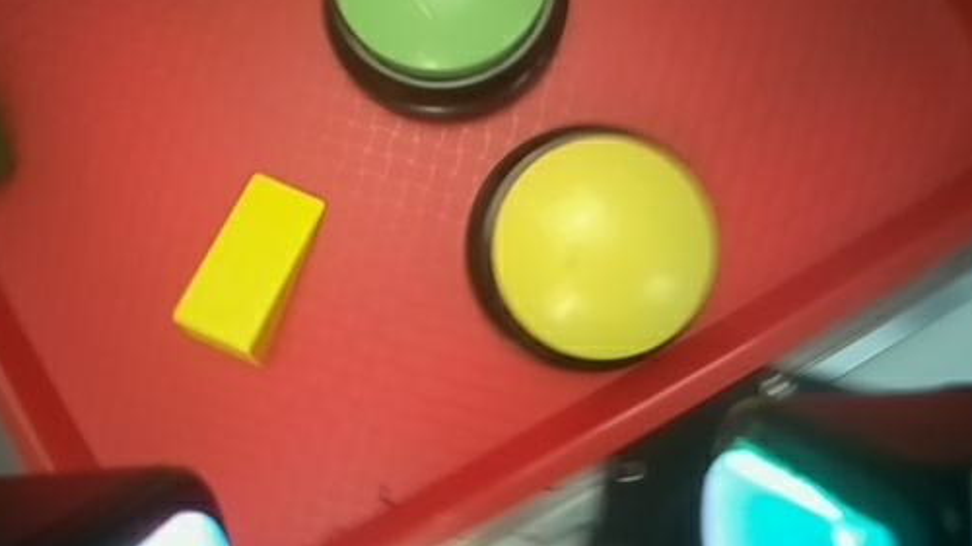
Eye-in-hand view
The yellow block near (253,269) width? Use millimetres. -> I'd put it at 31 mm.
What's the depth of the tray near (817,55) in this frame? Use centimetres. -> About 23.2 cm from the camera.
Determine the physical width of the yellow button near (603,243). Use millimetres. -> Around 78 mm across.
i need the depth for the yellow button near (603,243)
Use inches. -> Roughly 7.6 in.
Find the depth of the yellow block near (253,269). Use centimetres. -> 21.9 cm or so.
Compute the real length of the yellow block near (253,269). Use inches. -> Estimated 2.4 in.
